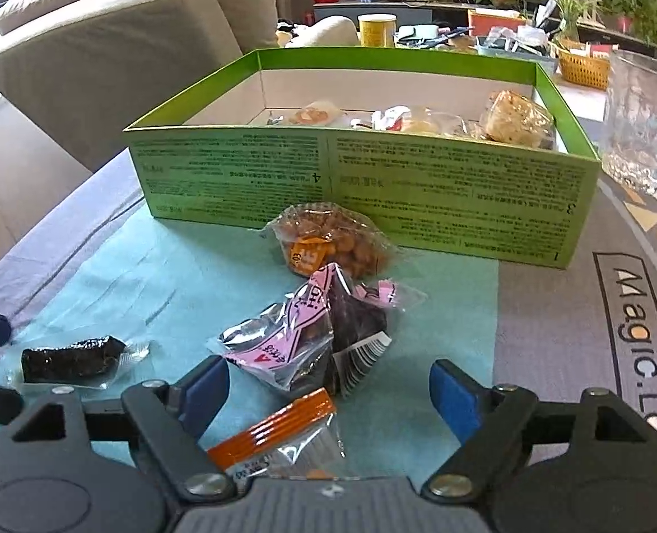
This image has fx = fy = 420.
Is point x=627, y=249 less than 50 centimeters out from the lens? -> Yes
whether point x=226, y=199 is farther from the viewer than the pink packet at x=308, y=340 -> Yes
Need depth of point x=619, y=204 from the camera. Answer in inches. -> Approximately 9.9 inches
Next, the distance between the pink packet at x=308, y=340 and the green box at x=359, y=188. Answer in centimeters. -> Approximately 10.5 centimeters
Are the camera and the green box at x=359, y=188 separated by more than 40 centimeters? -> No
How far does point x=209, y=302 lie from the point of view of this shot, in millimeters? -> Approximately 211 millimeters
